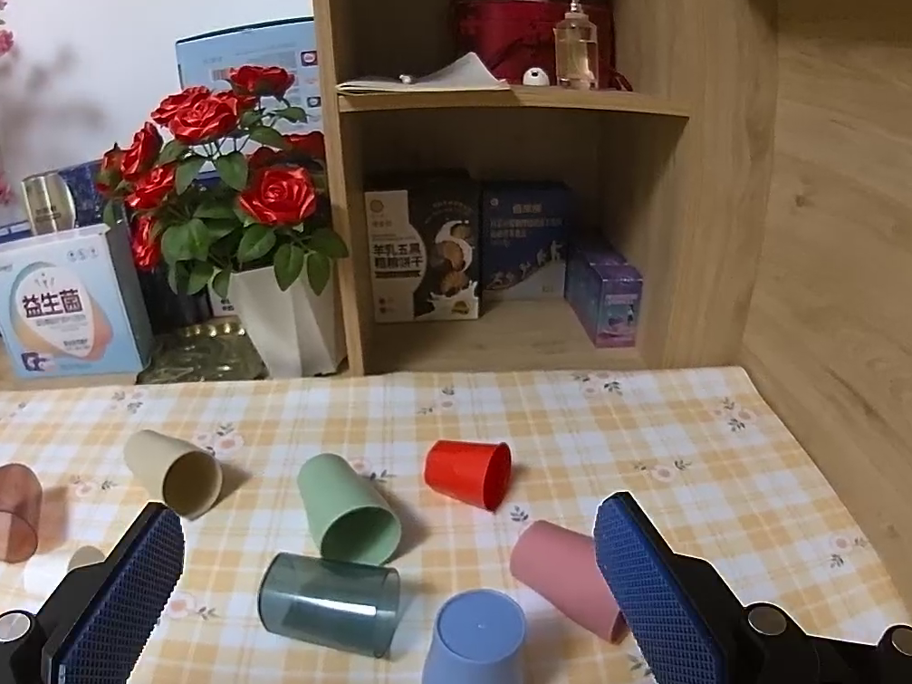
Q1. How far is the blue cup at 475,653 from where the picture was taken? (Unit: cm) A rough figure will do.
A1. 28

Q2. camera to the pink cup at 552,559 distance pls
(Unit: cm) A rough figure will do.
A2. 39

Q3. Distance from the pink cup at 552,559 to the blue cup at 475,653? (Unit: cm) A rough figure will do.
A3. 13

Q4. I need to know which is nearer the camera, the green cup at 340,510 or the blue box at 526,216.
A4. green cup

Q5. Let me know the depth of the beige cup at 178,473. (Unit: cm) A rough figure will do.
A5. 53

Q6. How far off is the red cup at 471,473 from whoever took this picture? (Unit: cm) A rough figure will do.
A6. 48

